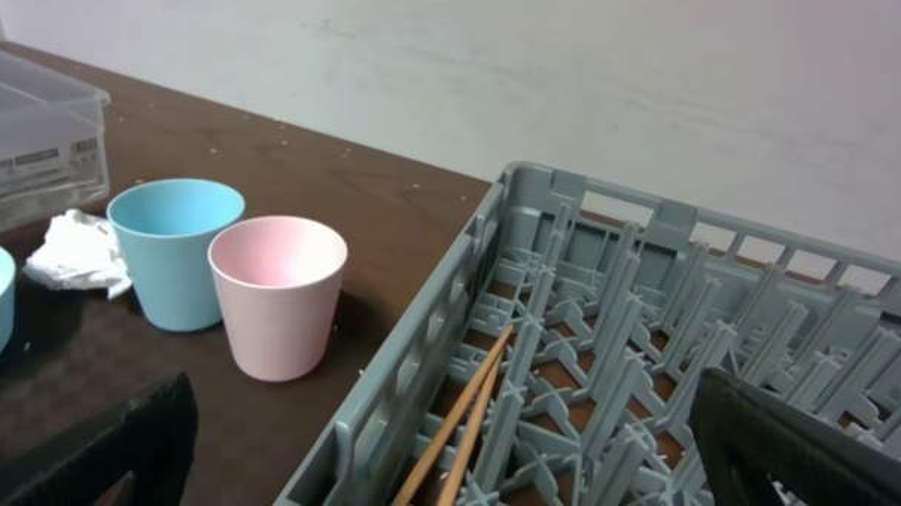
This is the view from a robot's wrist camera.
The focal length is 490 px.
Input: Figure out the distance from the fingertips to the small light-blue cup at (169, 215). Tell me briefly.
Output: Something like 0.305 m.
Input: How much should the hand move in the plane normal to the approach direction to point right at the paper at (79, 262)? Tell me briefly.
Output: Move the gripper 0.252 m left and 0.081 m down.
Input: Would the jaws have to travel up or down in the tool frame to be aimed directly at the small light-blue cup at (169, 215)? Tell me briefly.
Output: Move down.
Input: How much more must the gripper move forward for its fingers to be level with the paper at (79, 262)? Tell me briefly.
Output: 0.216 m forward.
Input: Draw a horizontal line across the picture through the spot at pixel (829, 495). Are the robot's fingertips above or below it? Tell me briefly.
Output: In the picture, the robot's fingertips are above the spot at pixel (829, 495).
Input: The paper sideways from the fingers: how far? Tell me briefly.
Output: Looks like 0.252 m left.
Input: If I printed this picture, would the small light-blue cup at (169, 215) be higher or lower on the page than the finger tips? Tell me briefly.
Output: In the picture, the small light-blue cup at (169, 215) appears higher than the finger tips.
